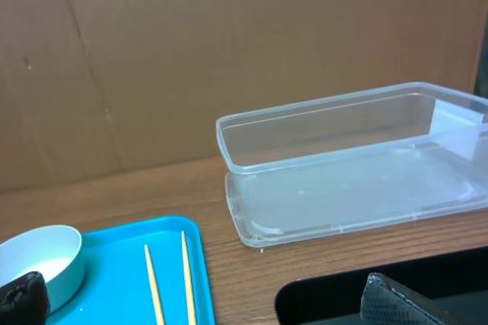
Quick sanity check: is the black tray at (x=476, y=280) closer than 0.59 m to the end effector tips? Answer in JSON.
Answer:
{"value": true}
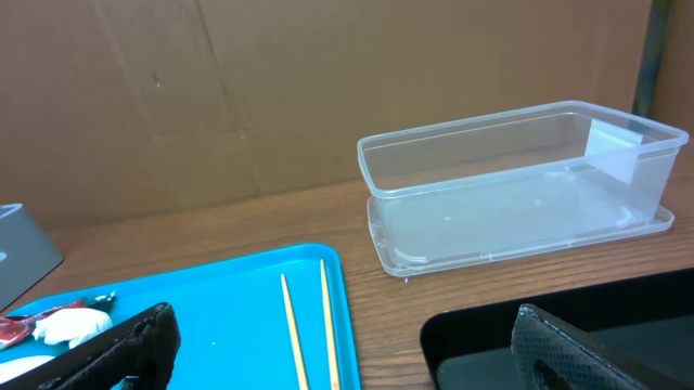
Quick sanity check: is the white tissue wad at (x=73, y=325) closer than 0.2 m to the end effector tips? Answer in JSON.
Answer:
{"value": false}
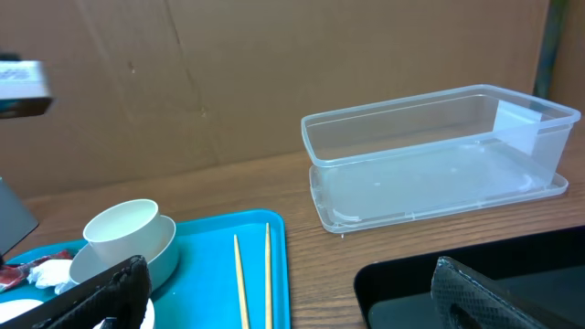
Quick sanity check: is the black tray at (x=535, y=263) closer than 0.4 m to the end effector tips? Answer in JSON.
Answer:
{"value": true}
